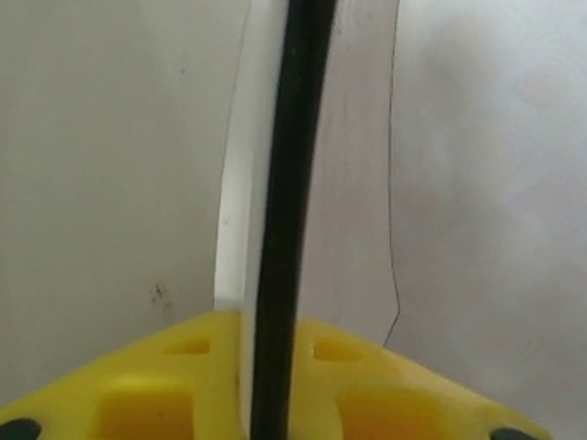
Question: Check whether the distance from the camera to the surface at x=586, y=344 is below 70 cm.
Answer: Yes.

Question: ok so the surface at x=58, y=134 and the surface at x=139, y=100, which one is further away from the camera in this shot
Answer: The surface at x=139, y=100.

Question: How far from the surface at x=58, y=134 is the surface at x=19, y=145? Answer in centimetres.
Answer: Around 1.4 cm.

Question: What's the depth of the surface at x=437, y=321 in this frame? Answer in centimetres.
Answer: Around 42.3 cm.

